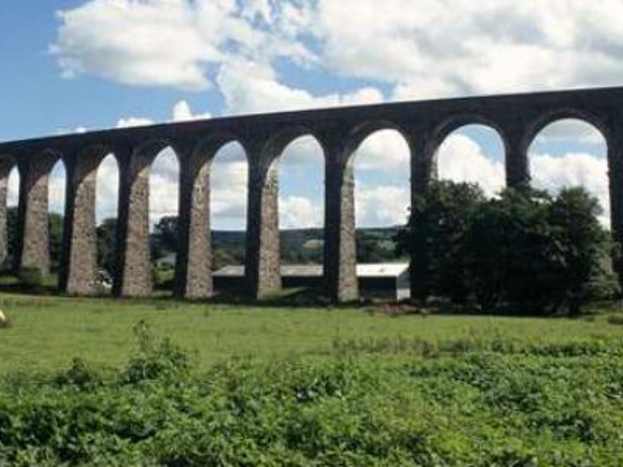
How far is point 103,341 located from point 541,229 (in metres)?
20.1

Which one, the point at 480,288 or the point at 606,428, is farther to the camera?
the point at 480,288

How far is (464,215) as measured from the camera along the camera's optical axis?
124ft

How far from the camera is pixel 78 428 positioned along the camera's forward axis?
25.2 feet

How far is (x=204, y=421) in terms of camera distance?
7.98m

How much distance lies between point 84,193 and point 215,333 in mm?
35049

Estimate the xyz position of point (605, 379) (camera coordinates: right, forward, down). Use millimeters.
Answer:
(3703, 11717, 1846)

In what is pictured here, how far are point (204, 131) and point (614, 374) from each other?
37460mm

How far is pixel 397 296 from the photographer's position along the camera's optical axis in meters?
63.6

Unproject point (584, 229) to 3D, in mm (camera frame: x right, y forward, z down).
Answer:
(9847, 33417, -142)

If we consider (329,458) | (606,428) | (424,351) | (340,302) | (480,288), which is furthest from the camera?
(340,302)

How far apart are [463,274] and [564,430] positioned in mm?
27562

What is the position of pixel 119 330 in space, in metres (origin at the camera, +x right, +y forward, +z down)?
(-4.35, 20.02, 2.20)

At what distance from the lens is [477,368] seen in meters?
12.3

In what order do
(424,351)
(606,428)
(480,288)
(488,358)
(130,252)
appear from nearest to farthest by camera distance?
1. (606,428)
2. (488,358)
3. (424,351)
4. (480,288)
5. (130,252)

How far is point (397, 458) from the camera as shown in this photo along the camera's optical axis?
723cm

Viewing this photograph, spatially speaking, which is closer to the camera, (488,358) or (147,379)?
(147,379)

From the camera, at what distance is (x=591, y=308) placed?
111 feet

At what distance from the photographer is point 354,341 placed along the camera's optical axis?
56.4 feet

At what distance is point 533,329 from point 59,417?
683 inches

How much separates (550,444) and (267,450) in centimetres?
244

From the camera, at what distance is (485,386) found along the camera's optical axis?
1124 cm

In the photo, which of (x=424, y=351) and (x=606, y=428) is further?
(x=424, y=351)
